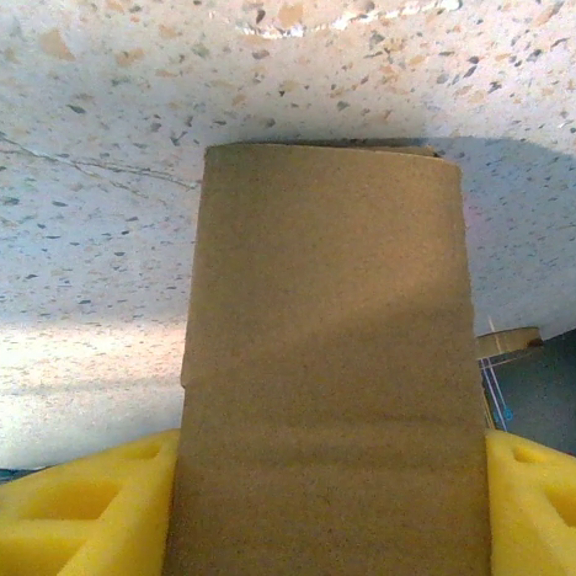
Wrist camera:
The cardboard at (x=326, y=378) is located 0.021m from the end effector's fingertips.
